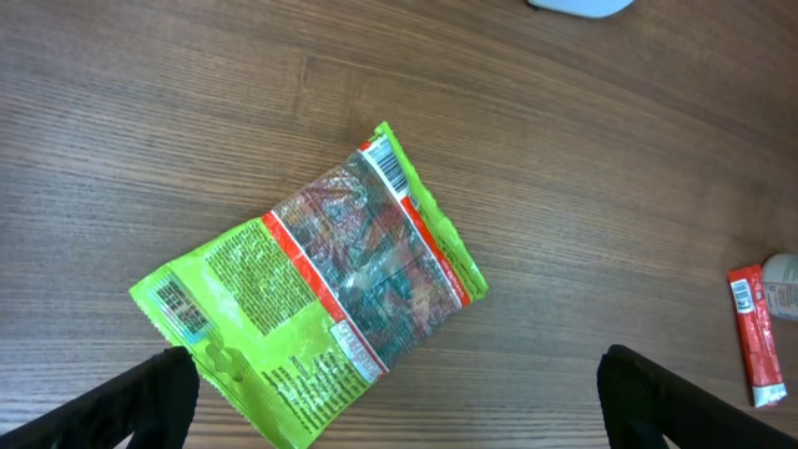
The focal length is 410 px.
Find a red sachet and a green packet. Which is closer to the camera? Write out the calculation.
Red sachet: pixel (754, 337), depth ≈ 40.4 cm
Green packet: pixel (312, 287), depth ≈ 24.7 cm
Comparison: 24.7 < 40.4
Closer to the camera: green packet
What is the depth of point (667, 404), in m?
0.072
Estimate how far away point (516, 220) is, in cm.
31.4
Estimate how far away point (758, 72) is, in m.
0.404
